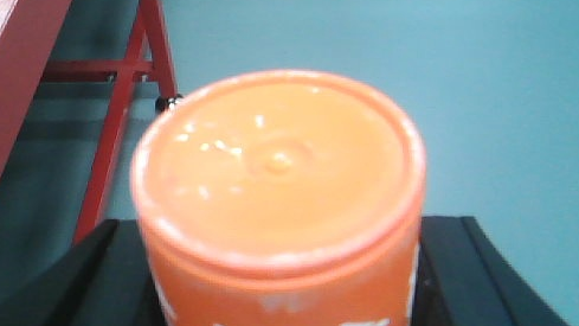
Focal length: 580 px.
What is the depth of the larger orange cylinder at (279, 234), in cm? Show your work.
True size ≈ 4.7 cm
Opposite edges: (141, 234), (419, 234)
Size in the image = 419 − 141 = 278 px
Depth = focal length × true size / size in the image = 580 × 4.7 / 278 = 9.8 cm
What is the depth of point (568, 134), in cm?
149.9
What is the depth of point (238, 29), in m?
1.749
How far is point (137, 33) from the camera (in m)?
1.529
